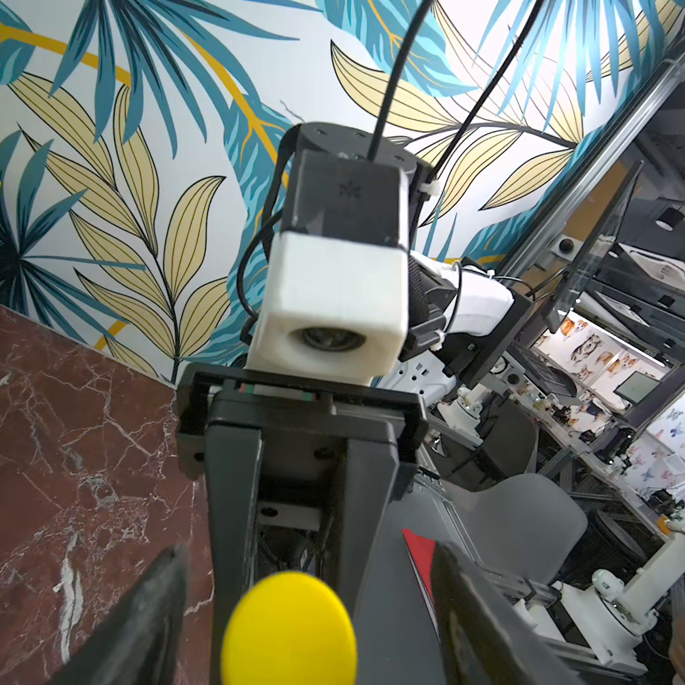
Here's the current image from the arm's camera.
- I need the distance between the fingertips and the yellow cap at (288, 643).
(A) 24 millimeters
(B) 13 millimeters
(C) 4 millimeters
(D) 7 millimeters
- (A) 24 millimeters
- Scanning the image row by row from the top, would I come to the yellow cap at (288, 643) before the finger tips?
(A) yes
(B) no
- (B) no
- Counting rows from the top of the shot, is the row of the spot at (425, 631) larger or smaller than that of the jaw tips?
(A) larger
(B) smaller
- (A) larger
